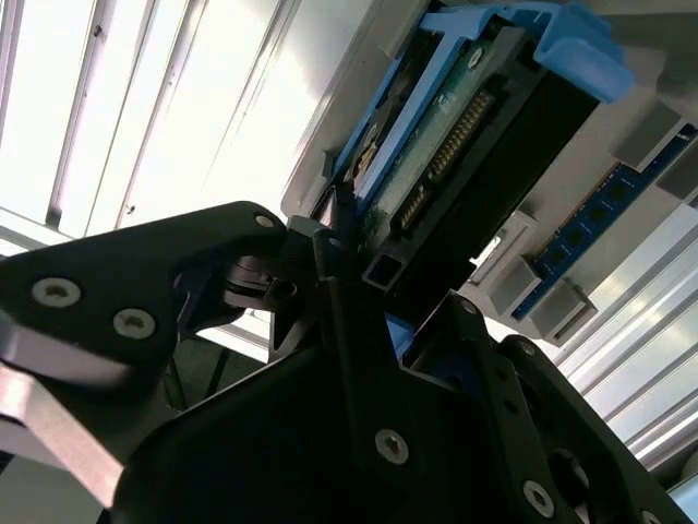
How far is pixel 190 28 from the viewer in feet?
0.719

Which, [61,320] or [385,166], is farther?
[385,166]

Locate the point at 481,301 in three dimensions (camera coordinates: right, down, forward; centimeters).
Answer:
(9.0, 2.8, 29.0)

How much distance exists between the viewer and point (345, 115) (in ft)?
0.757

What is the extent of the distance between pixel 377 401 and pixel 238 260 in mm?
49

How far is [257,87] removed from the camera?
0.765 ft

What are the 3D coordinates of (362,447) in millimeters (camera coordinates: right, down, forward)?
(2, 27, 61)

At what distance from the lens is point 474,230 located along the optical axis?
10.1cm

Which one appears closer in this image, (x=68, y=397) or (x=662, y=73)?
(x=68, y=397)

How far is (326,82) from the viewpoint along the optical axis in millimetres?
231

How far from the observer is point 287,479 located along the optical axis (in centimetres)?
6.1

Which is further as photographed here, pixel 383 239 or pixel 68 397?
pixel 383 239

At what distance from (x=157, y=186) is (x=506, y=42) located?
0.227 metres

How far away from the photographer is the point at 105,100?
23.8 centimetres

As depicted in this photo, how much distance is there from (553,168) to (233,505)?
0.807 ft

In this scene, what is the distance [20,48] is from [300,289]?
0.229m

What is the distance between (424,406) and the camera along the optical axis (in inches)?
3.34

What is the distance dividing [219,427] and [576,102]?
3.44 inches

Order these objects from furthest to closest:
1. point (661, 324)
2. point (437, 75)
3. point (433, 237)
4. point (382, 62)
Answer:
1. point (661, 324)
2. point (382, 62)
3. point (437, 75)
4. point (433, 237)

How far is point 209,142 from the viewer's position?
249 mm

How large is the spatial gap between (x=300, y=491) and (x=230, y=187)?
225mm

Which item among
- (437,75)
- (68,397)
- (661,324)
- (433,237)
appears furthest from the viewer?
(661,324)

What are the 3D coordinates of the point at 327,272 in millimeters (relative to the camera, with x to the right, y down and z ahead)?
(-5, 3, 103)
